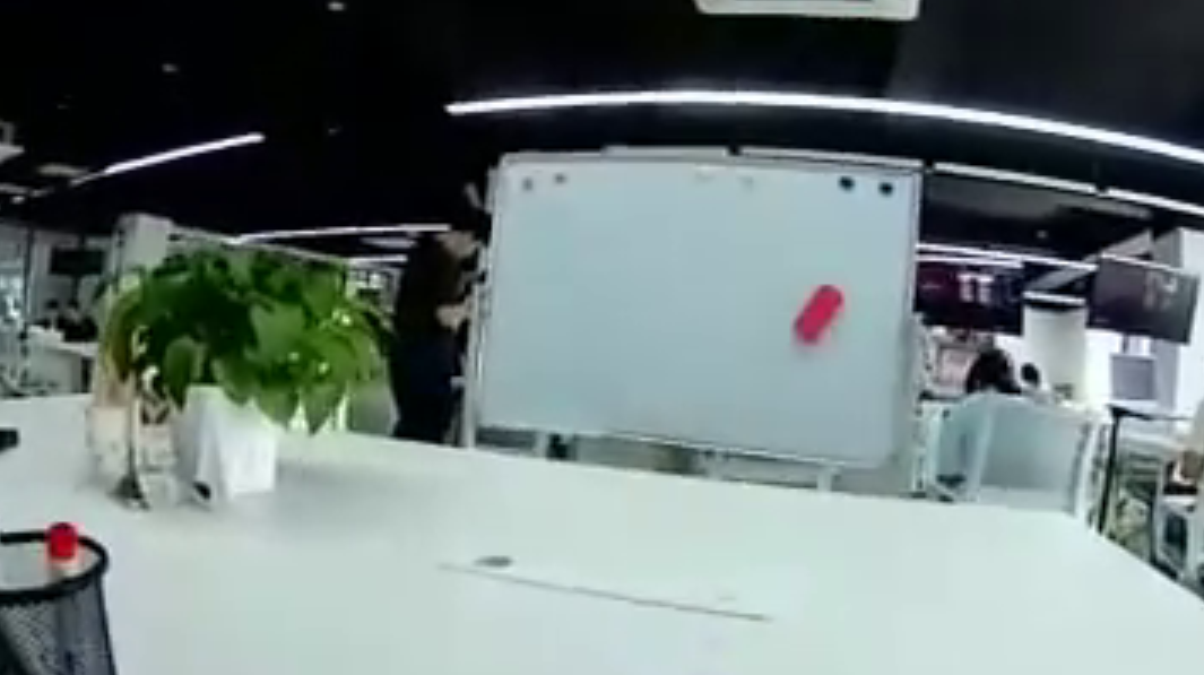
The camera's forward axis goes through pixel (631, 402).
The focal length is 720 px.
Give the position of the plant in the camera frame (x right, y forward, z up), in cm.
(-44.3, 67.9, 8.8)
